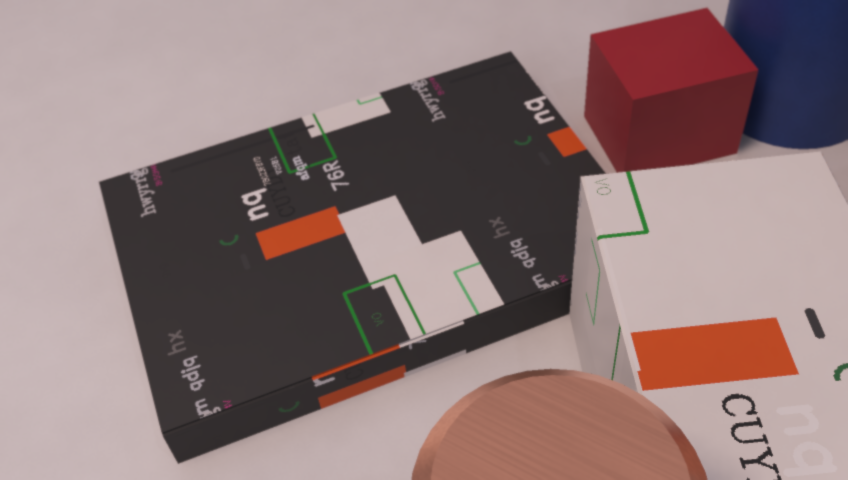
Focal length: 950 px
The estimated depth of the block near (668, 92) from the camera is 0.362 m.
The vector from the block near (668, 92) to the book near (346, 249) has a length of 0.136 m.
The book near (346, 249) has a depth from the camera of 0.354 m.
The distance from the camera to the surface at (761, 415) comes out to 0.236 m.
With the surface at (763, 366) set to zero depth, the surface at (685, 114) sits at 0.128 m.
